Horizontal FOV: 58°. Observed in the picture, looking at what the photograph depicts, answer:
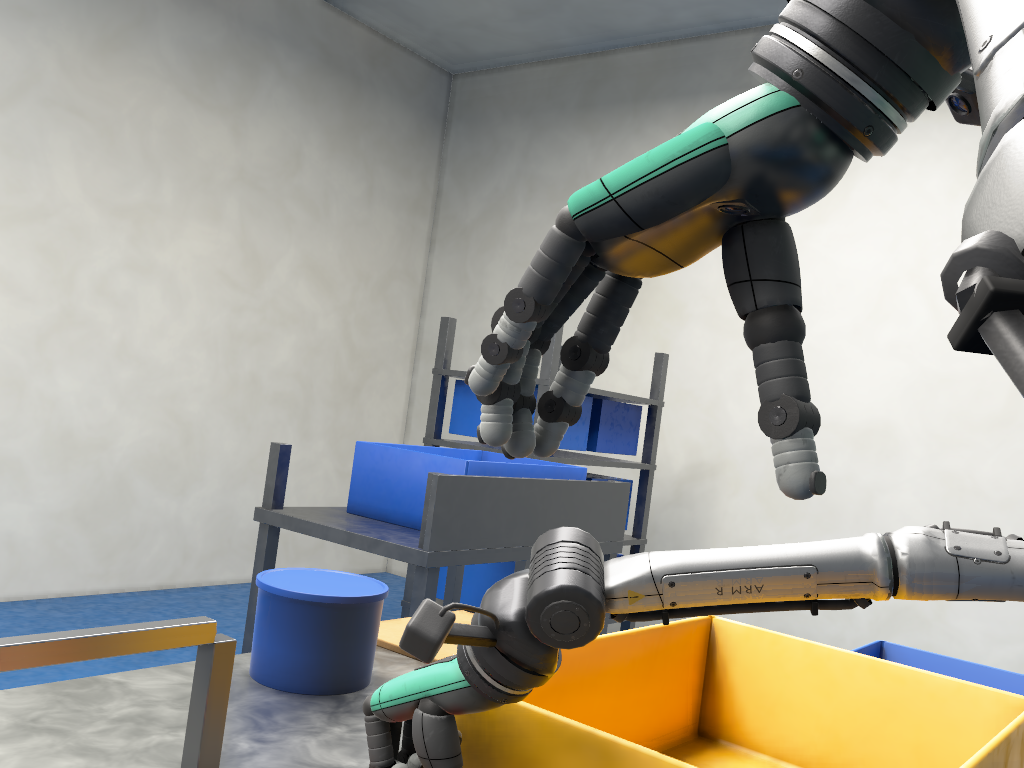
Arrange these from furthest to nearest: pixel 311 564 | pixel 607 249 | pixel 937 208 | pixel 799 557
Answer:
pixel 311 564 → pixel 937 208 → pixel 799 557 → pixel 607 249

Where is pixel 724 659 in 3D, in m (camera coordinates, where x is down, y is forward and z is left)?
(0.326, 1.105, -0.252)

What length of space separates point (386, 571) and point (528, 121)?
10.715 feet

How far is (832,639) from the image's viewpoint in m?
4.719

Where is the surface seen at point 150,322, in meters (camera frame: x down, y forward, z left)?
(-0.330, 5.008, 1.942)

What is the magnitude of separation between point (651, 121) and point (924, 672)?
5.100 meters

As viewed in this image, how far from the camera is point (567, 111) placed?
19.926 ft

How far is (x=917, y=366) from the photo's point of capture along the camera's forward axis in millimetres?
4613

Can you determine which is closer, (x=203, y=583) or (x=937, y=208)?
(x=937, y=208)

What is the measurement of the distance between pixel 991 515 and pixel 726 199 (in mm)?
4609

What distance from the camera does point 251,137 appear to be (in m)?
5.415

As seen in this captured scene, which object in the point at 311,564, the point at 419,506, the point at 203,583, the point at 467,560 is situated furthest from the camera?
the point at 311,564

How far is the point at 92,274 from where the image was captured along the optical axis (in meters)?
4.732

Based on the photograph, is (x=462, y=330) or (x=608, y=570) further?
(x=462, y=330)

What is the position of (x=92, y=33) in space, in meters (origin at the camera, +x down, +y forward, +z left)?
(-1.740, 4.629, 2.083)

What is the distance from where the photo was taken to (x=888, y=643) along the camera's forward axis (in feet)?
4.134

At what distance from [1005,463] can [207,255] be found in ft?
13.961

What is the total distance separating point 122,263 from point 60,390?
726 millimetres

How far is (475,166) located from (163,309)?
2.448m

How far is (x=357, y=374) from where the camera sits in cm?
623.2

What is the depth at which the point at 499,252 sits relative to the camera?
6.291 metres

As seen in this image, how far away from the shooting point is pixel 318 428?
6002 millimetres

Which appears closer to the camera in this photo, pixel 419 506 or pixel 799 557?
pixel 799 557
